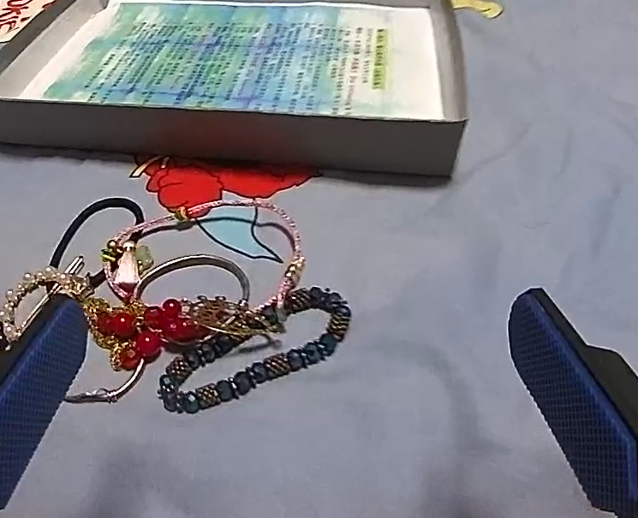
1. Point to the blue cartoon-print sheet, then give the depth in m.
(x=599, y=141), 0.276 m
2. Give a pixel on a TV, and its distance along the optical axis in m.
The camera can't see the TV from here.
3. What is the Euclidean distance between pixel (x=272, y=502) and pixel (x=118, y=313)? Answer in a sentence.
Pixel (x=118, y=313) lies at a distance from pixel (x=272, y=502) of about 0.096 m.
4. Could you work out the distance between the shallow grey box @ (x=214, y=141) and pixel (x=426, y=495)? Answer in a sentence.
The distance of the shallow grey box @ (x=214, y=141) from pixel (x=426, y=495) is about 0.190 m.
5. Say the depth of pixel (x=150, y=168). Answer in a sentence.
The depth of pixel (x=150, y=168) is 0.269 m.
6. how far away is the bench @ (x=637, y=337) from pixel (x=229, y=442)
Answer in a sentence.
This photo doesn't show any bench.
